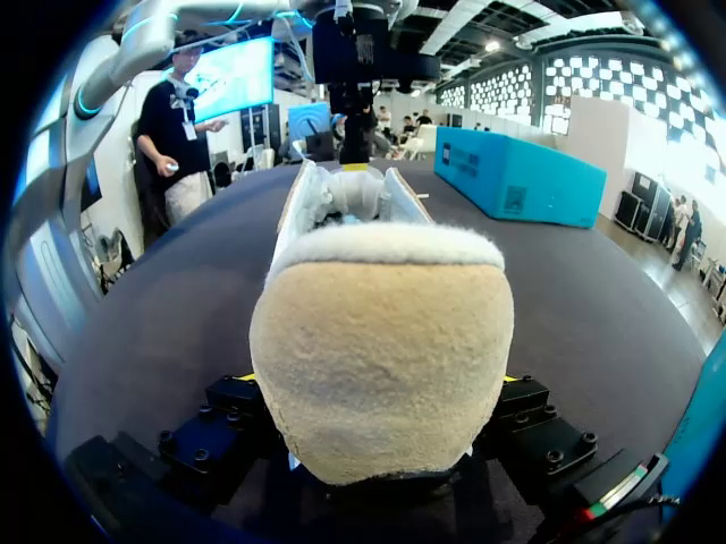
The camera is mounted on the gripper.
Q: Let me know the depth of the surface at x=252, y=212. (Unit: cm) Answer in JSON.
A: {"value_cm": 38.7}
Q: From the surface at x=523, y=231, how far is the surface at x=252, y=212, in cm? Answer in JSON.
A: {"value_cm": 46.9}
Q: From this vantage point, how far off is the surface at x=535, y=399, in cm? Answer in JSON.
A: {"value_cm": 6.2}
